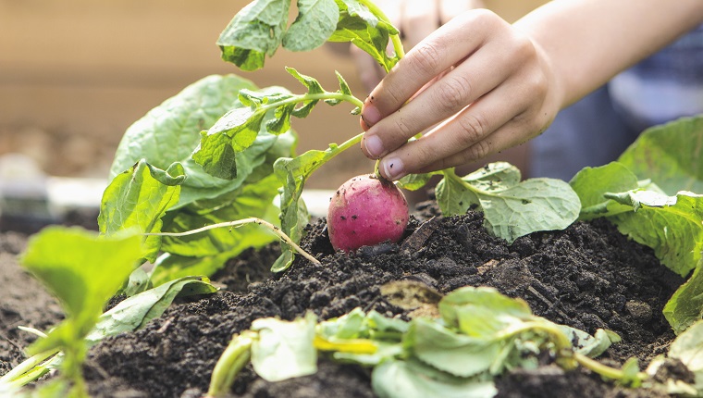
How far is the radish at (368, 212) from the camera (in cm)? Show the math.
Edge pixels: (327, 214), (409, 214)
Actual span ≈ 3.7 cm
Span in the image = 409 - 327 = 82 px
Focal length ≈ 1440 px
Depth = focal length · actual span / span in the image = 1440 · 3.7 / 82 = 65.0 cm
